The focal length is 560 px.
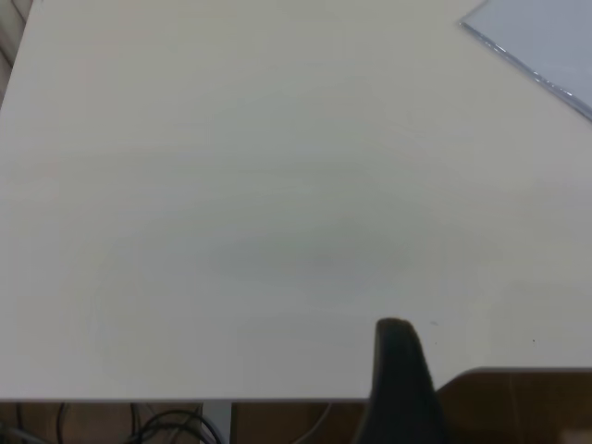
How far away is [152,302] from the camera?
49.0 cm

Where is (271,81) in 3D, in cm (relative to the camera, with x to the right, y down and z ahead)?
(-3.2, -15.2, 58.8)

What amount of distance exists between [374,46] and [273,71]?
0.365 feet

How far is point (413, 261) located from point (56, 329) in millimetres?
311

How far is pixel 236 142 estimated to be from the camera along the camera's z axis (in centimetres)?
55.7

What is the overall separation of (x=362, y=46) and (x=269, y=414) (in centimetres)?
93.1

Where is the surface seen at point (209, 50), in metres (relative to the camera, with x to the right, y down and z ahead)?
(-0.099, -0.190, 0.607)

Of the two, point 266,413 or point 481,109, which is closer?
point 481,109

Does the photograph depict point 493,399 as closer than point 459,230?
No

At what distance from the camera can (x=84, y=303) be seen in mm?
490

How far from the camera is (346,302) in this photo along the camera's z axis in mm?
488

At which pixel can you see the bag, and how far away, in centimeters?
[545, 42], 60.4 centimeters

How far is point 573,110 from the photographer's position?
22.31 inches

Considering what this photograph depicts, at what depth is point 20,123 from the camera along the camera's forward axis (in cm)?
56.9

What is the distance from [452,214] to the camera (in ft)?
1.711

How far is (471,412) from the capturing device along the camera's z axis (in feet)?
4.202

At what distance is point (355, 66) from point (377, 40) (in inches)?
1.68

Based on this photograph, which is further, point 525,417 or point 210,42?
point 525,417
